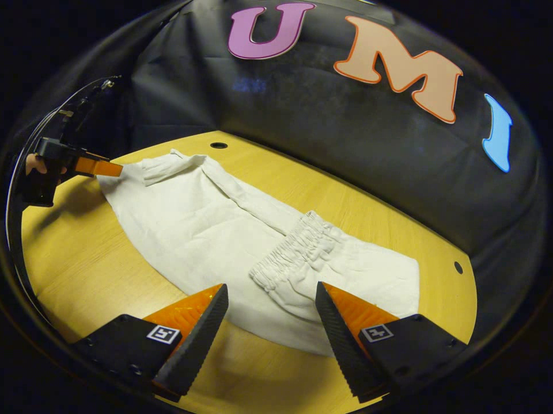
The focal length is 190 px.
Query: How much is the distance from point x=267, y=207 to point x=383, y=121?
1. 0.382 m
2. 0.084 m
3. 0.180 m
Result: 1. 0.382 m
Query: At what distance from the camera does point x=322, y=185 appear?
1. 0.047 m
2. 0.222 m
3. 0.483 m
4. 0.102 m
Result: 3. 0.483 m
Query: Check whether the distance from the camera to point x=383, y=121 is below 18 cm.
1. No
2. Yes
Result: 1. No
